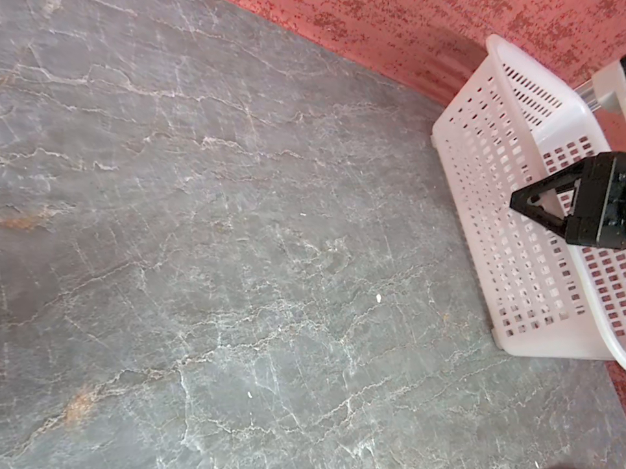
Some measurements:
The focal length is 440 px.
### Okay, the surface at (179, 184) versus the basket near (494, 245): which one's closer to the camera?
the surface at (179, 184)

### Depth reading at the surface at (282, 457) (millimetres)?
270 mm

### Which of these two is further from the camera: the surface at (243, 136), the surface at (75, 176)?
the surface at (243, 136)

### How far from the basket near (494, 245) is the surface at (75, 176) (millimetres)?
446 mm

